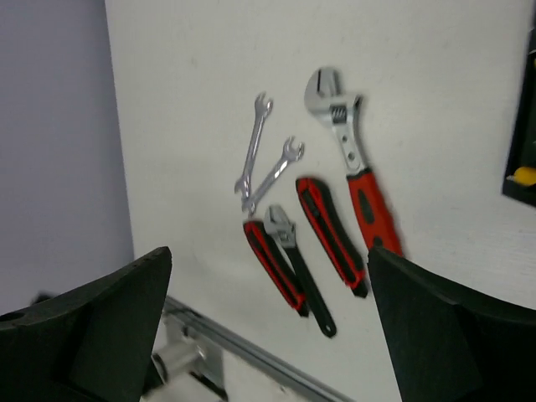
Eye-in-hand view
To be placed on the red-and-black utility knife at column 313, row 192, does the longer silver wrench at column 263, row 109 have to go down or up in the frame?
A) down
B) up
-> A) down
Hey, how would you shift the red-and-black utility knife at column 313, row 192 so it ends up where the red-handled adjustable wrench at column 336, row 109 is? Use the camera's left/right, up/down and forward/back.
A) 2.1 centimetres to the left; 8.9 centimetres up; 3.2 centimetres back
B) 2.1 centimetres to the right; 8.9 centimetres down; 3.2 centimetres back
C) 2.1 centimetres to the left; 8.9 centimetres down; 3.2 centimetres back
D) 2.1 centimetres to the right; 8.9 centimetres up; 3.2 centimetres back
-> D) 2.1 centimetres to the right; 8.9 centimetres up; 3.2 centimetres back
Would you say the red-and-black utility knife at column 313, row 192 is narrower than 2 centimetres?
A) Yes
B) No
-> B) No
